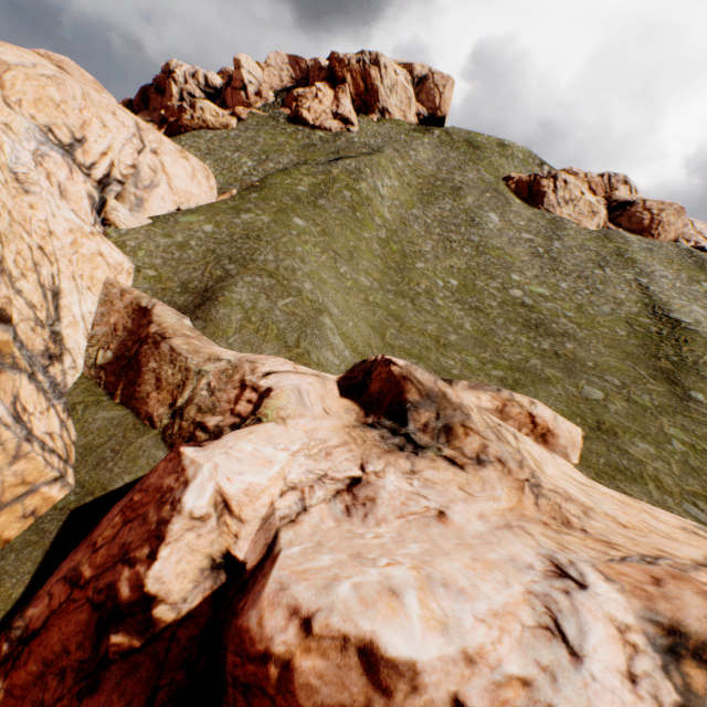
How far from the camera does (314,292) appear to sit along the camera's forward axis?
21953 millimetres

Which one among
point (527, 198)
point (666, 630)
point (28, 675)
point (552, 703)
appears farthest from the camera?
point (527, 198)

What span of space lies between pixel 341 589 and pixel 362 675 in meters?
1.18

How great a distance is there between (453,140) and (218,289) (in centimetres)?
6448

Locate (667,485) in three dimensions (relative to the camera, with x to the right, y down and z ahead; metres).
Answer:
(14.18, 5.95, 15.95)

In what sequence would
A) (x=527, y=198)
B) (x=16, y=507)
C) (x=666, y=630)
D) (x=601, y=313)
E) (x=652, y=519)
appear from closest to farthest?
1. (x=666, y=630)
2. (x=16, y=507)
3. (x=652, y=519)
4. (x=601, y=313)
5. (x=527, y=198)

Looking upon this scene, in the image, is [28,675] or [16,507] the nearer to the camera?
[28,675]

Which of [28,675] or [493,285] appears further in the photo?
[493,285]

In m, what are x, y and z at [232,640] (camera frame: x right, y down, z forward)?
(-1.89, 4.48, 5.52)

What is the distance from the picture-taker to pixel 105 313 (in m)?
17.5

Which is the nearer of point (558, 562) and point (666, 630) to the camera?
point (666, 630)

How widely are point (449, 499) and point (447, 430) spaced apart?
3.74m

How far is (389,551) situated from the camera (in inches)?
303

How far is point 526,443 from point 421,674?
1278 cm

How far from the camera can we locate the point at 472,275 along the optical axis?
33.7 meters

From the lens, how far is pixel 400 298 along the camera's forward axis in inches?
1088

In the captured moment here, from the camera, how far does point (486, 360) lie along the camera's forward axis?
23.6m

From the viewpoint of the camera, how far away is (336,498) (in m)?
10.4

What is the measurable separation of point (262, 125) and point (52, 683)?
233ft

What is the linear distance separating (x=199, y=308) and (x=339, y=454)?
11784 mm

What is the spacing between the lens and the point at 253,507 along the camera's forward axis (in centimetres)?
928

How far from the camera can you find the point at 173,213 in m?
26.7

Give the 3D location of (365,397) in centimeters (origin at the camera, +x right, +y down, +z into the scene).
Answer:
(54, 204, 1653)
